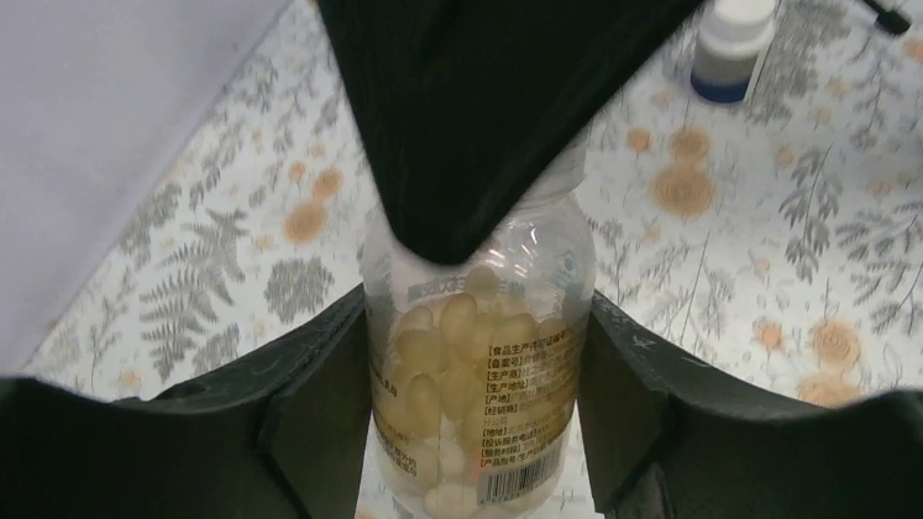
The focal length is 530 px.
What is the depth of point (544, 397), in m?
0.109
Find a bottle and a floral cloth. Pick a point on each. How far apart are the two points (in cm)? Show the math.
Bottle: at (478, 324), depth ≈ 10.1 cm
Floral cloth: at (795, 210), depth ≈ 37.6 cm
Gap in the image plane ≈ 22.5 cm
Depth gap = 37.6 - 10.1 = 27.5 cm
Distance = √(gap in the image plane² + depth gap²) = √(22.5² + 27.5²) = 35.5 cm
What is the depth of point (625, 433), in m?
0.091
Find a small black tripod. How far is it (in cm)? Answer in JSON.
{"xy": [893, 21], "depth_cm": 40.7}
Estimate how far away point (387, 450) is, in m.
0.119
